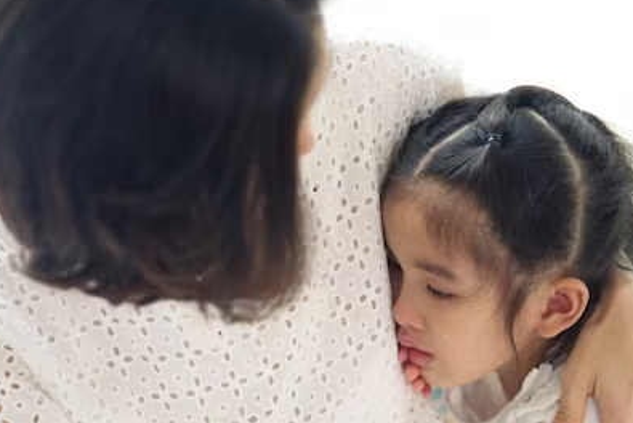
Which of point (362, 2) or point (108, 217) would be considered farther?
point (362, 2)

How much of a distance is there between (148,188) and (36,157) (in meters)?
0.05

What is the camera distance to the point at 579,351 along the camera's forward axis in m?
0.70

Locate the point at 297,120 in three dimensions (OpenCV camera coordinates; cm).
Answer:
(-1, -4, 43)

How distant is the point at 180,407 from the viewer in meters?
0.59

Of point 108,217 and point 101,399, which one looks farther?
point 101,399

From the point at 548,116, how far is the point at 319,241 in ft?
0.64

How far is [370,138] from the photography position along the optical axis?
644 millimetres

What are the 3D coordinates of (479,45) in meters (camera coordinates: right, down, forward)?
(0.23, -0.23, 1.30)

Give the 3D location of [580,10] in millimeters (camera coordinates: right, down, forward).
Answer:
(381, -290, 1323)

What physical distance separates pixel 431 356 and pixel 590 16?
824mm

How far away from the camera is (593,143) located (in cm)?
67

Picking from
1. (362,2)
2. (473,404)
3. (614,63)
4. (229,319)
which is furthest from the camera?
(614,63)

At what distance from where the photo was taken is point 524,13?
1300mm

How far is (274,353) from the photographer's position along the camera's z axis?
0.61m

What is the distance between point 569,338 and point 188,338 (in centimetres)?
34

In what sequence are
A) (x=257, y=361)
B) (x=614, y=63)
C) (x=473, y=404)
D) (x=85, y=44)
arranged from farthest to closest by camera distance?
1. (x=614, y=63)
2. (x=473, y=404)
3. (x=257, y=361)
4. (x=85, y=44)

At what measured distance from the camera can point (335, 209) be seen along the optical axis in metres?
0.63

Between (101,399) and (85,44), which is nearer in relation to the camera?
(85,44)

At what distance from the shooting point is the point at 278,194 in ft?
1.45

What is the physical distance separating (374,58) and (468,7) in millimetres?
667

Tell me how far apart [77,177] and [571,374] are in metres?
0.44

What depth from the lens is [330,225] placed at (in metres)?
0.62
